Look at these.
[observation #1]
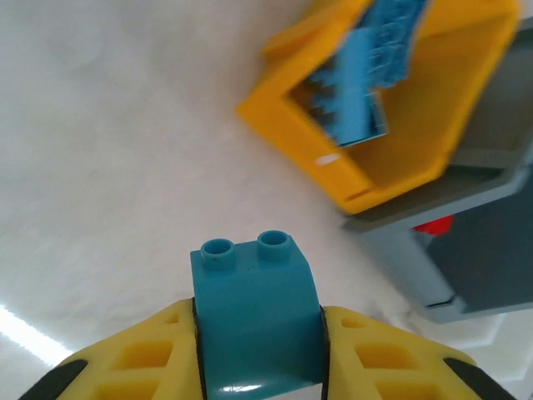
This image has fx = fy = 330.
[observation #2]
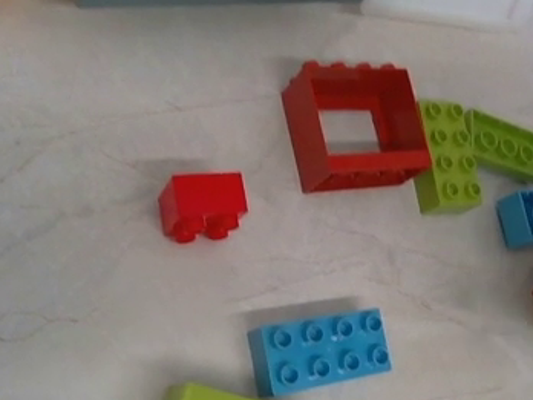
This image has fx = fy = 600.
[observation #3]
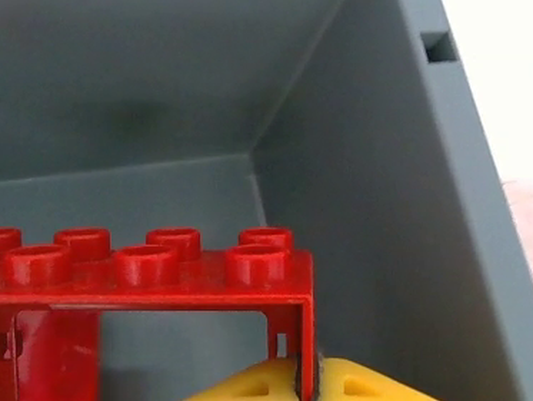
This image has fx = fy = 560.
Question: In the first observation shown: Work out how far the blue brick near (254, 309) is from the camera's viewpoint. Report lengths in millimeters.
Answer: approximately 84 millimetres

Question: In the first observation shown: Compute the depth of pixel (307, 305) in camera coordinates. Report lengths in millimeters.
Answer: approximately 86 millimetres

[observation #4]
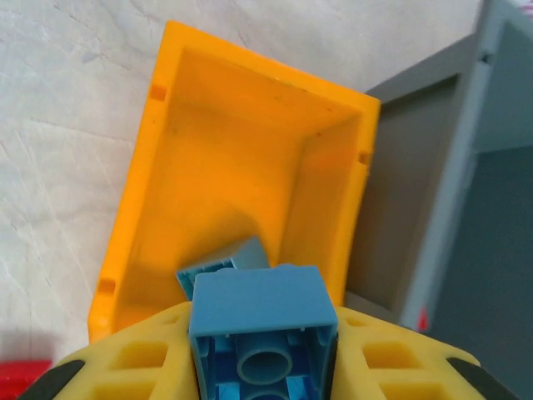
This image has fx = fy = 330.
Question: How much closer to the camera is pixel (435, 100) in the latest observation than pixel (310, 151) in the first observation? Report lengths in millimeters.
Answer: 29 millimetres

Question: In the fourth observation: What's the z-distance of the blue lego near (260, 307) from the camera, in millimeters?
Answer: approximately 73 millimetres

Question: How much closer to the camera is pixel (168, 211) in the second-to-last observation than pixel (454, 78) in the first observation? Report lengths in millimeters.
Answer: 31 millimetres

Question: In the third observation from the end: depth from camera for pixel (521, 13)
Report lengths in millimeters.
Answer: approximately 373 millimetres

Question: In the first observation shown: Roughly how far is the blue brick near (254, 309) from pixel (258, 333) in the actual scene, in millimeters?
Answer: approximately 6 millimetres

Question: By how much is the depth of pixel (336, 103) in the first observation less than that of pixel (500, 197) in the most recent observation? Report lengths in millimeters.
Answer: 78 millimetres

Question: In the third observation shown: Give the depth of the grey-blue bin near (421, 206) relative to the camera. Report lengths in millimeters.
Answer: approximately 110 millimetres

